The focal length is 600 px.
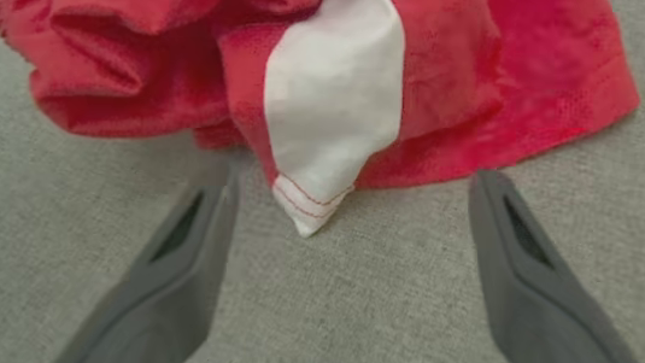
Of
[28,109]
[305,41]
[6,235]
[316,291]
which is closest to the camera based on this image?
[305,41]

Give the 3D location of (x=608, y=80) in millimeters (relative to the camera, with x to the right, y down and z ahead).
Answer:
(96, -33, 191)

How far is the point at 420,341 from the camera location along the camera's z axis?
0.166 metres

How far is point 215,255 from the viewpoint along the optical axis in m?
0.095

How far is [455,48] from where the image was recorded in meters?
0.163

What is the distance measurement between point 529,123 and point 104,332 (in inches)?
6.28

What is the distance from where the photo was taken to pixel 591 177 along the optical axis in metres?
0.187

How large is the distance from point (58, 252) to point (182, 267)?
141mm

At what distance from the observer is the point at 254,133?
16.8 centimetres

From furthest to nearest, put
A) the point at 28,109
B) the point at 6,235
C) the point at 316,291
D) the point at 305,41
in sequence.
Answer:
the point at 28,109 → the point at 6,235 → the point at 316,291 → the point at 305,41

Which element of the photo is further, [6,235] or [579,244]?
[6,235]

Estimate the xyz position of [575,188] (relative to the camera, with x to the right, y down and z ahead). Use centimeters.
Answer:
(8.0, 0.3, 18.5)

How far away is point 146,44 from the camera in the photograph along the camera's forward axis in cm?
16.8

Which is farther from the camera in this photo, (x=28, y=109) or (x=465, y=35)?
(x=28, y=109)

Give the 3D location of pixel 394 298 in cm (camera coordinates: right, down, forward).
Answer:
(2.1, 3.3, 17.4)

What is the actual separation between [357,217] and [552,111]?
0.247 ft

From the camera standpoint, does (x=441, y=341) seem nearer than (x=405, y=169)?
Yes

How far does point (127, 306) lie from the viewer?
81mm

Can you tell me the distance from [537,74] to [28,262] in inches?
7.26

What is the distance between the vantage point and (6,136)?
25.3 centimetres

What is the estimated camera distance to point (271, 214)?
201 millimetres

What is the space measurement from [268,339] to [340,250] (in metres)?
0.033
